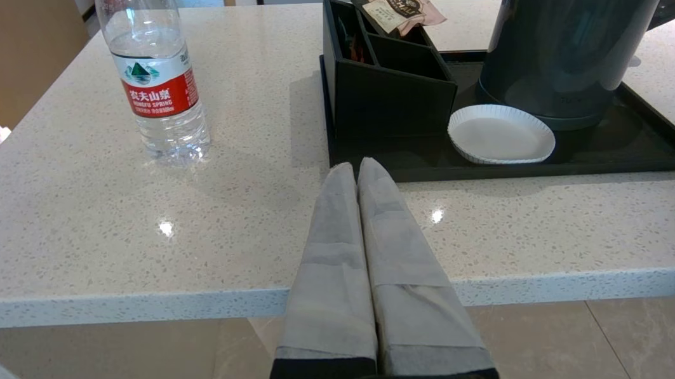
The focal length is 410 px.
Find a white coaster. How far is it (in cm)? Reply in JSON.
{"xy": [500, 134], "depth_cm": 43.1}
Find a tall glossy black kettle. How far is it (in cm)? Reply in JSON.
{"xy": [571, 35], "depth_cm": 38.0}
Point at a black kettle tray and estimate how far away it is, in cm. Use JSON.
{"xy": [660, 151], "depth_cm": 40.6}
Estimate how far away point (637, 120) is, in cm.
44.4
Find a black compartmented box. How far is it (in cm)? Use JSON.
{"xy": [385, 75], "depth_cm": 37.9}
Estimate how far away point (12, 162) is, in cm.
42.8
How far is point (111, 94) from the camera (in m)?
0.521
